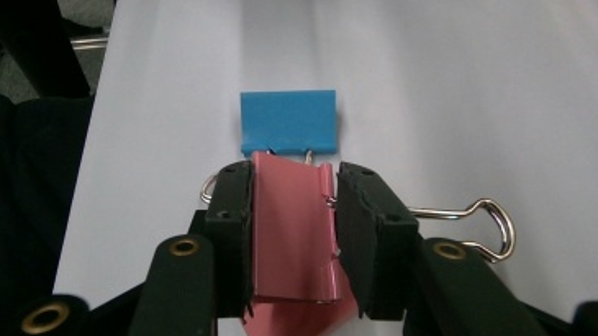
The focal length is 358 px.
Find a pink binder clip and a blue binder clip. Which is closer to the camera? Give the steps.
Pink binder clip: at (290, 230), depth ≈ 9.6 cm
Blue binder clip: at (289, 120), depth ≈ 15.4 cm
Compare the depths: 9.6 < 15.4
Closer to the camera: pink binder clip
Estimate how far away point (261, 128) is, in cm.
15.6
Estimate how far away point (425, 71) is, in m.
0.179
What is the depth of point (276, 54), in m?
0.193
